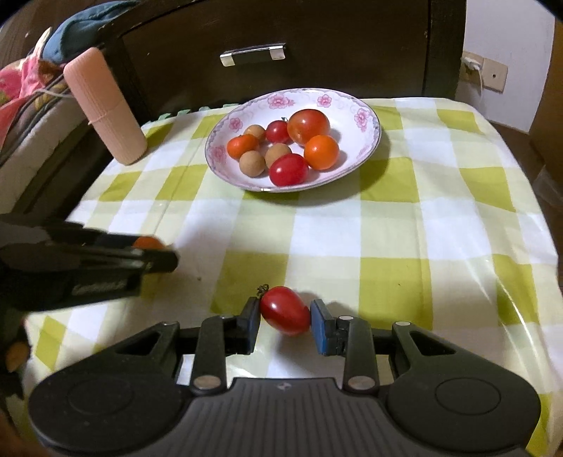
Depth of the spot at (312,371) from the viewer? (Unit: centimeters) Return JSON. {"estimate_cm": 16.2}
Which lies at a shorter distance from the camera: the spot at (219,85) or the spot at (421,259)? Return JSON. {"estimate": "spot at (421,259)"}
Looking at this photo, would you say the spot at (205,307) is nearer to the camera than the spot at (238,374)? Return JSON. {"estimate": false}
